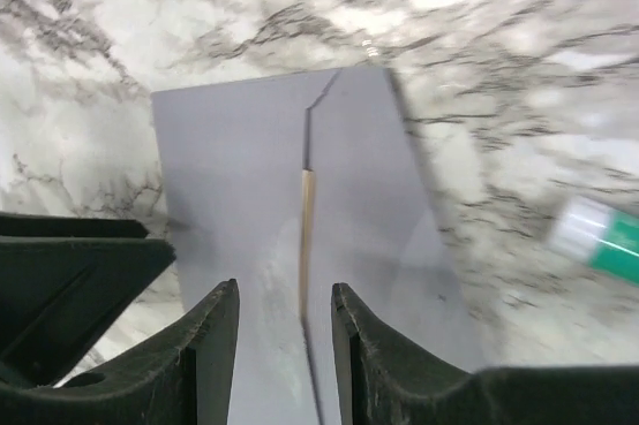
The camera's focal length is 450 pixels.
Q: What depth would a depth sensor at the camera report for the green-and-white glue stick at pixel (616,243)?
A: 12.9 cm
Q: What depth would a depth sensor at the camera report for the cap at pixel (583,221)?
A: 13.3 cm
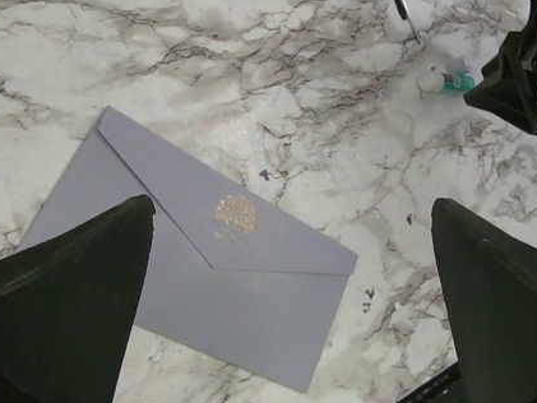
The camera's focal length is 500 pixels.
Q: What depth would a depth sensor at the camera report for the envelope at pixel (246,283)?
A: 35.0 cm
